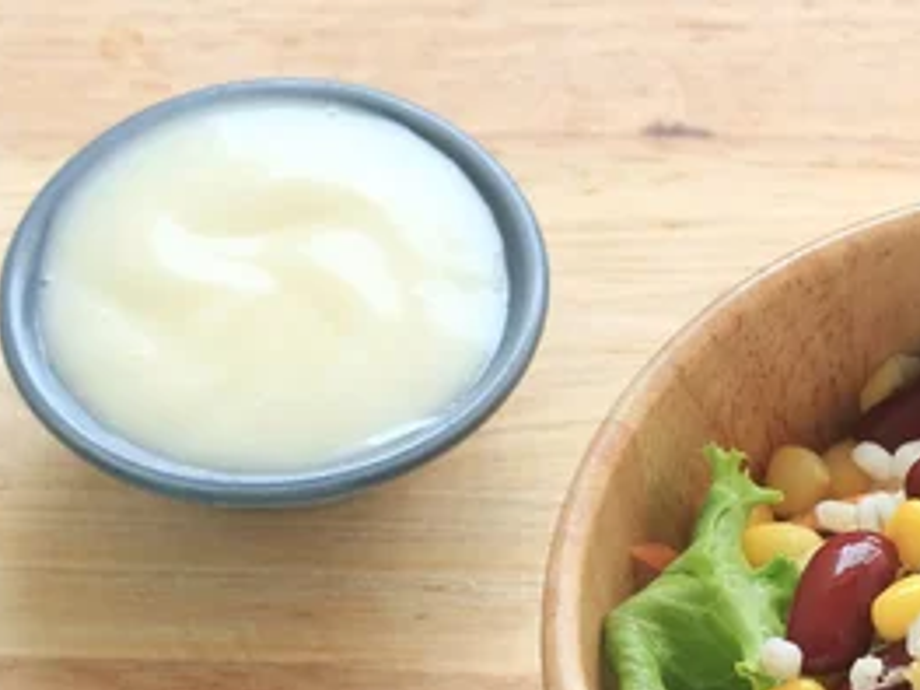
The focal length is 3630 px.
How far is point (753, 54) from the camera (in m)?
0.516
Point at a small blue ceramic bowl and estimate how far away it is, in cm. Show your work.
Pixel: (344, 467)
Endpoints: (8, 355), (547, 271)
Apparent span = sqrt((547 - 8)^2 + (355 - 271)^2) = 546 px
Actual span: about 6.8 cm
Distance = focal length * actual span / apparent span = 3630 * 6.8 / 546 = 45.2 cm
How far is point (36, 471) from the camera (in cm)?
47.3
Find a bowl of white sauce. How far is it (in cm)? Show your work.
Pixel: (274, 292)
Endpoints: (1, 327), (540, 264)
Apparent span = sqrt((540 - 1)^2 + (327 - 264)^2) = 543 px
Actual span: about 7.1 cm
Distance = focal length * actual span / apparent span = 3630 * 7.1 / 543 = 47.5 cm
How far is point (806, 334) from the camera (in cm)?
42.0
